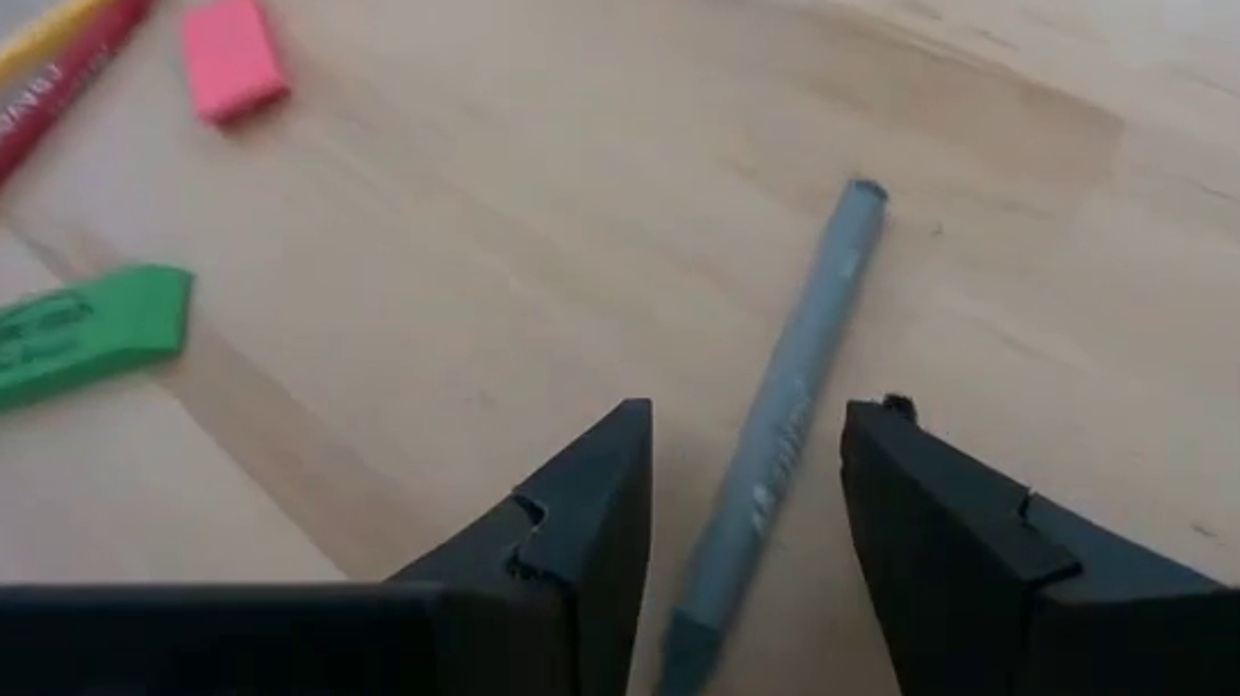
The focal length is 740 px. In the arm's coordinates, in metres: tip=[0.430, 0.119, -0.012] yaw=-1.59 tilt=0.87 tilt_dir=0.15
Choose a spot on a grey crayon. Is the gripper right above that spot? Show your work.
Grey crayon: pixel (802, 355)
Where the gripper would land: (756, 430)
Gap right in the picture ≈ 0.008 m
Gap up in the picture ≈ 0.012 m
Picture right, in the arm's axes = (cos(yaw), sin(yaw)) = (cos(-1.59), sin(-1.59)) = (-0.019, -1.000)
Picture up, in the arm's axes = (-sin(yaw), cos(yaw)) = (1.000, -0.019)
Move = gap right × picture right + gap up × picture up = 0.008 × (-0.019, -1.000) + 0.012 × (1.000, -0.019) = (0.012, -0.008) m
Target = tip + move = (0.430, 0.119) + (0.012, -0.008) = (0.442, 0.111) m
Length of the move = √(0.012² + (-0.008)²) = 0.014 m
Lined up (within 0.02 m)? 0.014 < 0.02, so yes
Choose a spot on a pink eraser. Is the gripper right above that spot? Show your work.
Pink eraser: pixel (233, 53)
Where the gripper would land: (756, 430)
Gap right in the picture ≈ -0.118 m
Gap up in the picture ≈ 0.099 m
Picture right, in the arm's axes = (cos(yaw), sin(yaw)) = (cos(-1.59), sin(-1.59)) = (-0.019, -1.000)
Picture up, in the arm's axes = (-sin(yaw), cos(yaw)) = (1.000, -0.019)
Move = gap right × picture right + gap up × picture up = -0.118 × (-0.019, -1.000) + 0.099 × (1.000, -0.019) = (0.101, 0.116) m
Target = tip + move = (0.430, 0.119) + (0.101, 0.116) = (0.531, 0.235) m
Length of the move = √(0.101² + 0.116²) = 0.154 m
Lined up (within 0.02 m)? 0.154 ≥ 0.02, so no
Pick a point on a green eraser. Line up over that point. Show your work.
Green eraser: pixel (67, 335)
Where the gripper would land: (756, 430)
Gap right in the picture ≈ -0.130 m
Gap up in the picture ≈ 0.026 m
Picture right, in the arm's axes = (cos(yaw), sin(yaw)) = (cos(-1.59), sin(-1.59)) = (-0.019, -1.000)
Picture up, in the arm's axes = (-sin(yaw), cos(yaw)) = (1.000, -0.019)
Move = gap right × picture right + gap up × picture up = -0.130 × (-0.019, -1.000) + 0.026 × (1.000, -0.019) = (0.028, 0.130) m
Target = tip + move = (0.430, 0.119) + (0.028, 0.130) = (0.458, 0.249) m
Length of the move = √(0.028² + 0.130²) = 0.133 m
Lined up before moving (within 0.02 m)? 0.133 ≥ 0.02, so no
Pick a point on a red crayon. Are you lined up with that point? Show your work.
Red crayon: pixel (32, 94)
Where the gripper would land: (756, 430)
Gap right in the picture ≈ -0.178 m
Gap up in the picture ≈ 0.100 m
Picture right, in the arm's axes = (cos(yaw), sin(yaw)) = (cos(-1.59), sin(-1.59)) = (-0.019, -1.000)
Picture up, in the arm's axes = (-sin(yaw), cos(yaw)) = (1.000, -0.019)
Move = gap right × picture right + gap up × picture up = -0.178 × (-0.019, -1.000) + 0.100 × (1.000, -0.019) = (0.103, 0.176) m
Target = tip + move = (0.430, 0.119) + (0.103, 0.176) = (0.533, 0.295) m
Length of the move = √(0.103² + 0.176²) = 0.204 m
Lined up (within 0.02 m)? 0.204 ≥ 0.02, so no
